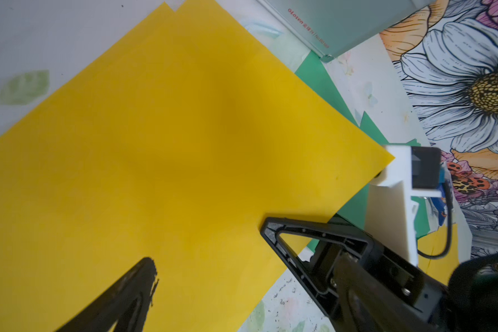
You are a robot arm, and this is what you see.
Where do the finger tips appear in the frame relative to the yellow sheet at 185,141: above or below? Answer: The finger tips appear below the yellow sheet at 185,141 in the frame.
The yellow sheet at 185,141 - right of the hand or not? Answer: no
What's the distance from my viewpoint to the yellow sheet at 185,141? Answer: 0.164 m or so.
